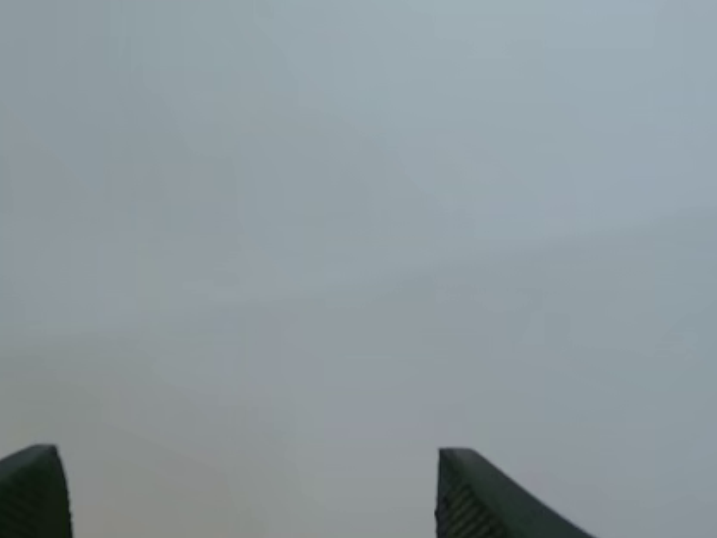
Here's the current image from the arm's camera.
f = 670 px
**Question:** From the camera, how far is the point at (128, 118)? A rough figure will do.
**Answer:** 0.26 meters

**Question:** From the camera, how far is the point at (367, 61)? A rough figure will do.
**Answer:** 0.25 meters

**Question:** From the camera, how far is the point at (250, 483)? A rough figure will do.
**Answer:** 0.37 meters

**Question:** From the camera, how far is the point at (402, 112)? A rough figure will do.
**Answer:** 0.26 meters

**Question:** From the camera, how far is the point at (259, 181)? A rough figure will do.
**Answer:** 0.28 meters

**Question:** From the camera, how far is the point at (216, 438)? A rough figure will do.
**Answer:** 0.35 meters

